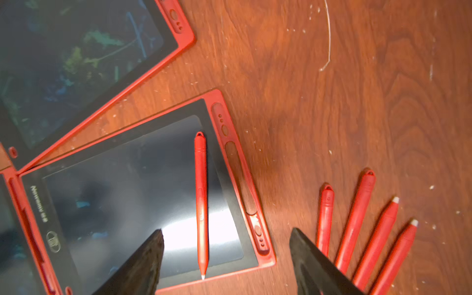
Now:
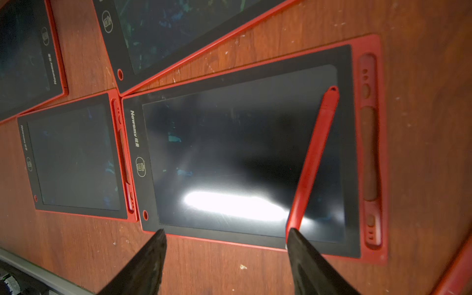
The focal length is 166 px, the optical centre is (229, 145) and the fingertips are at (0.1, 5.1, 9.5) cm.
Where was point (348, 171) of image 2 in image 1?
[230, 196]
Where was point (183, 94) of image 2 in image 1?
[82, 160]
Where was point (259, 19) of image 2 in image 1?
[133, 86]
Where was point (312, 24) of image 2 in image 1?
[175, 85]
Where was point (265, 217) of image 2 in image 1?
[180, 255]
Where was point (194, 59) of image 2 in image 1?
[86, 125]
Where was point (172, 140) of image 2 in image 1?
[80, 206]
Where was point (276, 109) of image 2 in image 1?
[164, 157]
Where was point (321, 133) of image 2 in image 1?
[201, 171]
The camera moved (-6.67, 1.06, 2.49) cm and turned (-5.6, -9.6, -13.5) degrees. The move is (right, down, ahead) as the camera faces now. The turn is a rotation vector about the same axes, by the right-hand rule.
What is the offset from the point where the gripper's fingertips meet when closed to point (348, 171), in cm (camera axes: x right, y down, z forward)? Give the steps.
In image 1: (230, 196)
Lens distortion: small
Without the rotation = (230, 196) rotated by (5.6, 9.6, 13.5) degrees = (248, 181)
Parallax in x = 248 - 348 = -100 px
Pixels from centre = 248 - 229 = 19 px
Depth = (focal length * move right - pixels from centre * move ahead) / parallax = (166 * (-6.67) - 19 * 2.49) / (-100) = (-1107.22 - 47.31) / (-100) = -1154.53 / (-100) = 11.5 cm
Right of the camera = (x - centre x) * depth / focal length = (348 - 229) * 11.5 / 166 = 8.2 cm
Down from the camera = (y - centre y) * depth / focal length = (171 - 145) * 11.5 / 166 = 1.8 cm
From the fingertips = (right, down, depth) - fingertips = (8.2, 1.8, 11.5) - (0.1, 5.1, 9.5) = (8.1, -3.3, 2.0) cm
Between the fingers? no
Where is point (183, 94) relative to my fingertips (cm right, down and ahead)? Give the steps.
In image 1: (82, 160)
Lens distortion: small
Without the rotation = (82, 160) rotated by (5.6, 9.6, 13.5) degrees = (127, 115)
Parallax in x = 127 - 183 = -56 px
Pixels from centre = 127 - 229 = -102 px
Depth = (focal length * move right - pixels from centre * move ahead) / parallax = (166 * (-6.67) - (-102) * 2.49) / (-56) = (-1107.22 - (-253.98)) / (-56) = -853.24 / (-56) = 15.2 cm
Right of the camera ~ -4.3 cm
Down from the camera ~ -4.4 cm
From the fingertips = (right, down, depth) - fingertips = (-4.3, -4.4, 15.2) - (0.1, 5.1, 9.5) = (-4.4, -9.5, 5.7) cm
Between the fingers? no
